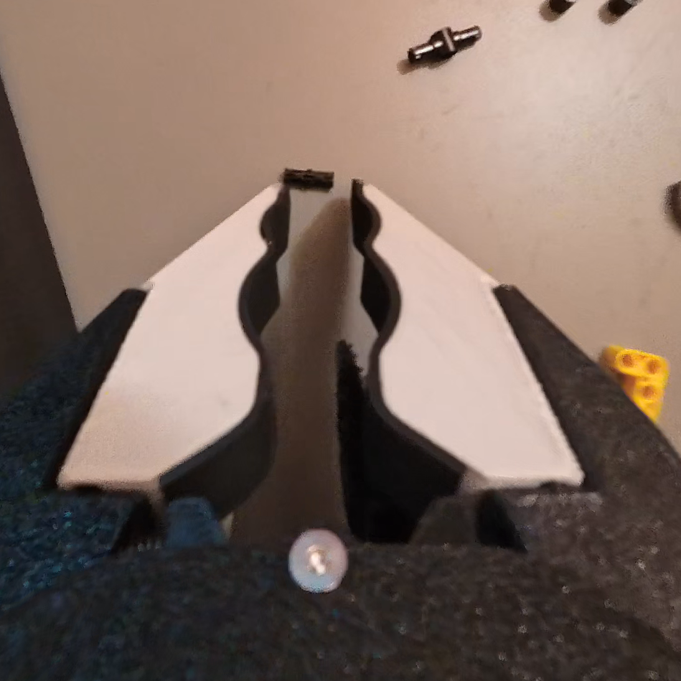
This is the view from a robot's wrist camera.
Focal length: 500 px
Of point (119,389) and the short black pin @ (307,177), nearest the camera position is point (119,389).
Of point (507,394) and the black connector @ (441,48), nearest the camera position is point (507,394).
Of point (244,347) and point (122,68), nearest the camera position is point (244,347).
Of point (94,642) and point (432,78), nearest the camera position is point (94,642).
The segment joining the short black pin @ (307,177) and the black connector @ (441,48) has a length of 59 millimeters.
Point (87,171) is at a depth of 150 millimeters.
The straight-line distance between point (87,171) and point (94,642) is 140 millimeters.
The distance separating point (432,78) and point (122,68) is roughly 101 millimeters.
